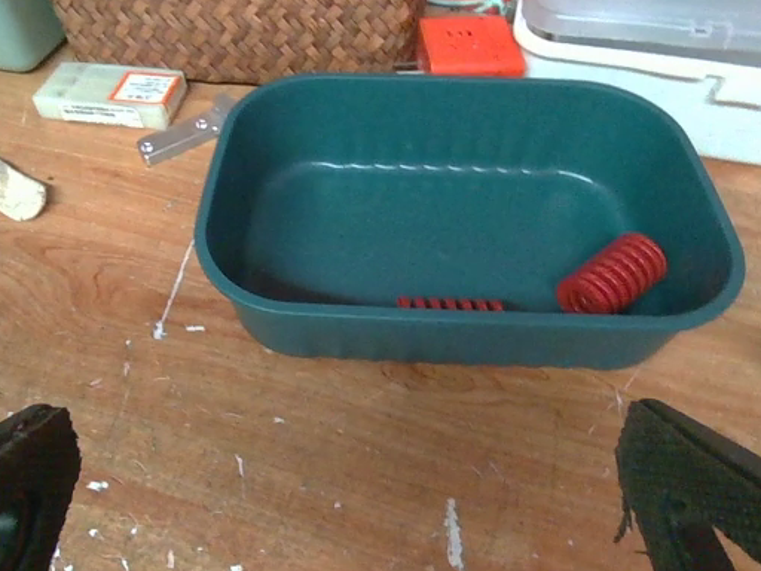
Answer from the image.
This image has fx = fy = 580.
Input: Can u tell how long the teal bin at x=361, y=192 is
Give it in millimetres. Reply in plain English.
Output: The longest visible dimension of the teal bin at x=361, y=192 is 242 millimeters.
Input: Nearer to camera: the red spring at x=629, y=266, or the teal bin at x=361, y=192? Reply in plain English.
Output: Of the teal bin at x=361, y=192 and the red spring at x=629, y=266, the one nearer the lens is the red spring.
